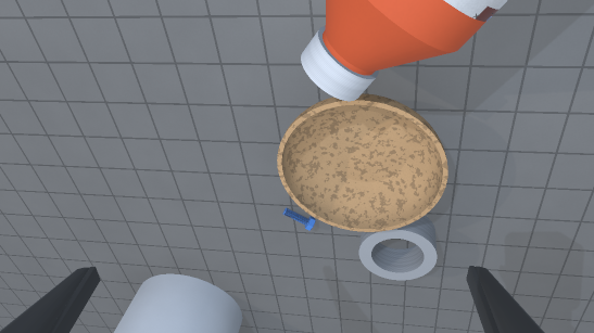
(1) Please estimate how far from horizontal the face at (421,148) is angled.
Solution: approximately 35 degrees
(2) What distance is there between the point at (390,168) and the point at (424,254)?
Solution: approximately 59 mm
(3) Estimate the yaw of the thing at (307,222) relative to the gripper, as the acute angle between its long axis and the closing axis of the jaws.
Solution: approximately 29 degrees
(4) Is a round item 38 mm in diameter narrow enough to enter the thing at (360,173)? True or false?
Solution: true
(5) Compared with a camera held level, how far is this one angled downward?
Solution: approximately 48 degrees
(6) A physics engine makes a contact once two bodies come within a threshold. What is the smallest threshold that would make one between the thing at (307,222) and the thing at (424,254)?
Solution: approximately 30 mm
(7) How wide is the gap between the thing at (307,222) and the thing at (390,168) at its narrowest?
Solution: approximately 30 mm
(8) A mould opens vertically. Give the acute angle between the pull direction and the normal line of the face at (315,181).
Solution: approximately 43 degrees
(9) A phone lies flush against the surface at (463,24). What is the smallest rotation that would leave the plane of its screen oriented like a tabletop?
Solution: approximately 38 degrees
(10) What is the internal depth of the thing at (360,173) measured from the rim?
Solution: approximately 21 mm
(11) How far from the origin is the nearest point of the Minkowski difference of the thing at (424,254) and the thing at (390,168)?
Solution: approximately 7 mm
